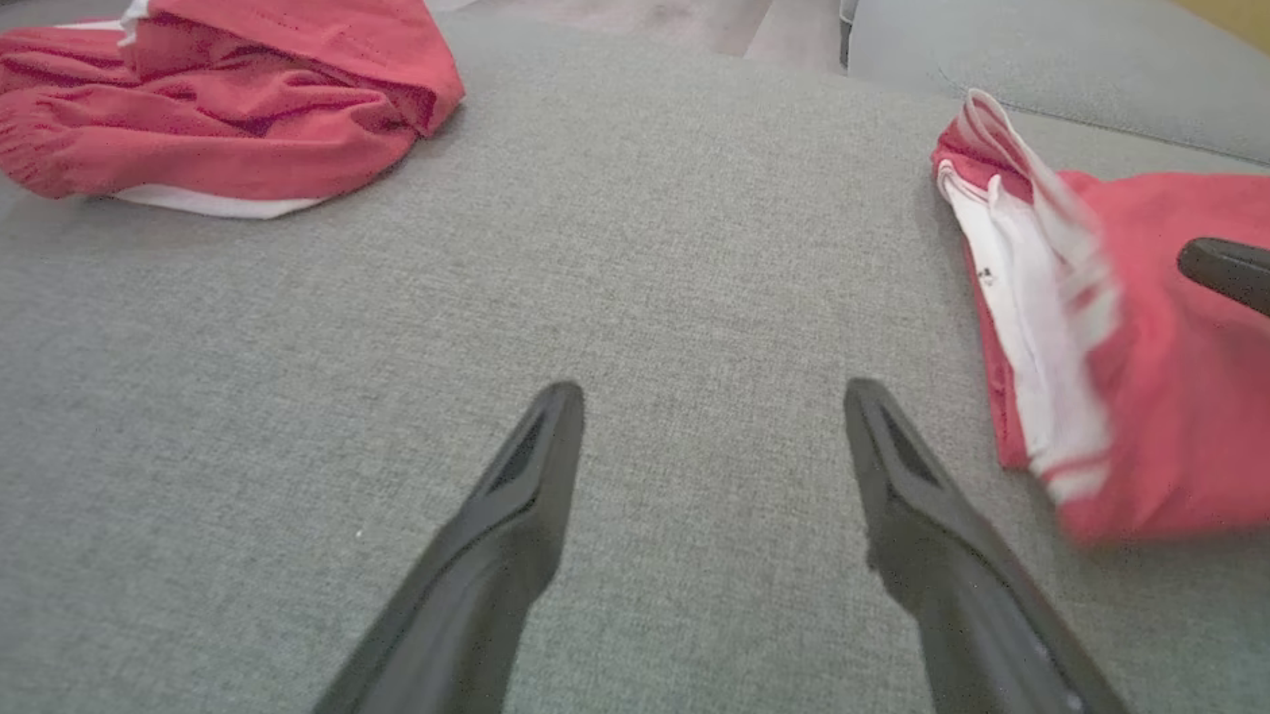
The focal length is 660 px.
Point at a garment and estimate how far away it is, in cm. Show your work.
Position in the image: (232, 104)
Edge pixels: (0, 168), (437, 31)
Size in pixels = √((437 − 0)² + (168 − 31)²) = 458 px
Real size ≈ 15.8 cm
Distance from the camera = focal length × real size / size in pixels = 660 × 15.8 / 458 = 22.8 cm
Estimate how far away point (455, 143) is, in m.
0.273
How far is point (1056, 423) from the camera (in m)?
0.171
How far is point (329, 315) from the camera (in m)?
0.193
